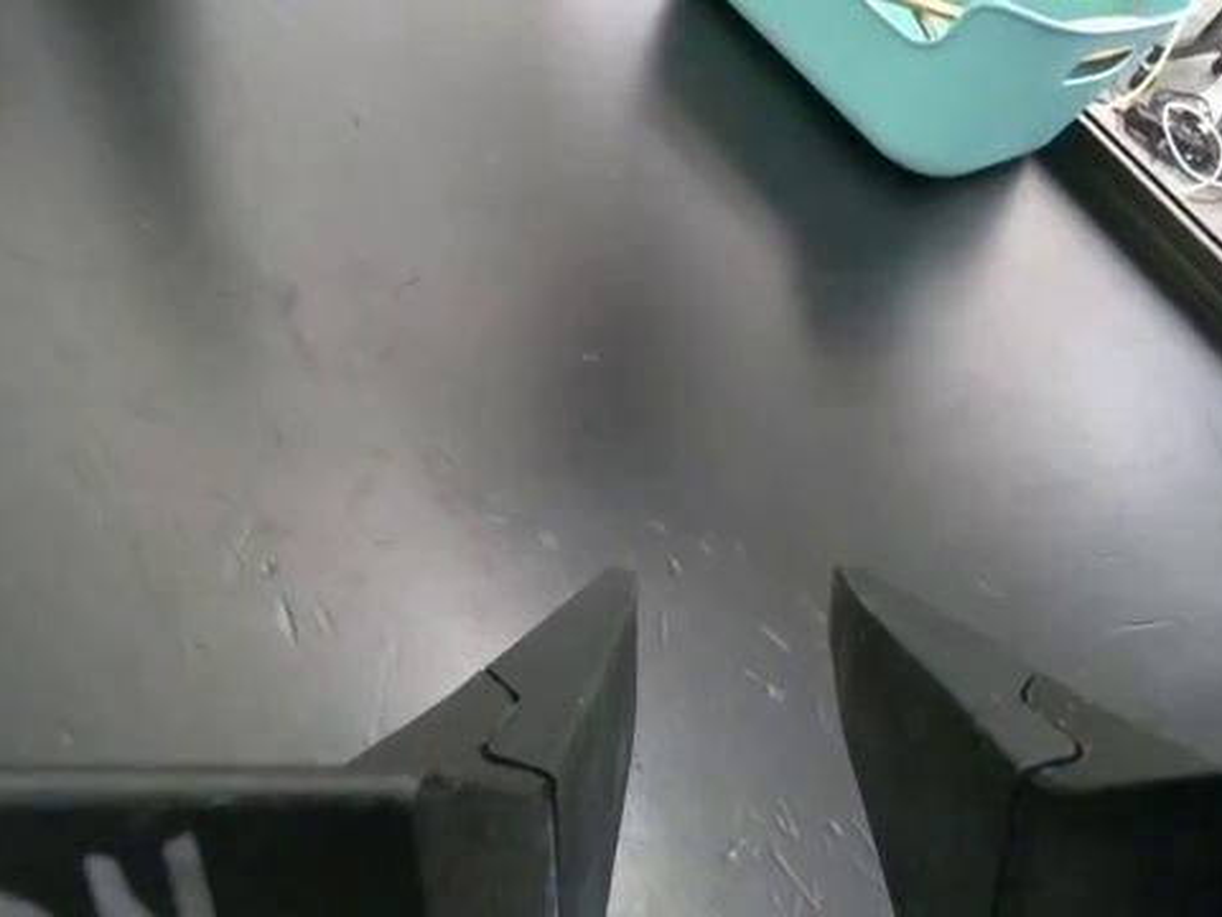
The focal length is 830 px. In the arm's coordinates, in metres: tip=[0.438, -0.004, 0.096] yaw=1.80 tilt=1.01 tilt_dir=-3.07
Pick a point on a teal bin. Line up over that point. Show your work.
Teal bin: at (963, 92)
Where the gripper would land: (600, 790)
Offset right in the image ≈ 0.121 m
Offset up in the image ≈ 0.255 m
Image right, in the arm's axes = (cos(yaw), sin(yaw)) = (cos(1.80), sin(1.80)) = (-0.227, 0.974)
Image up, in the arm's axes = (-sin(yaw), cos(yaw)) = (-0.974, -0.227)
Move = offset right × image right + offset up × image up = 0.121 × (-0.227, 0.974) + 0.255 × (-0.974, -0.227) = (-0.276, 0.060) m
New position = tip + move = (0.438, -0.004) + (-0.276, 0.060) = (0.162, 0.056) m
Distance to move = √((-0.276)² + 0.060²) = 0.282 m
Lined up before the move (within 0.02 m)? 0.282 ≥ 0.02, so no
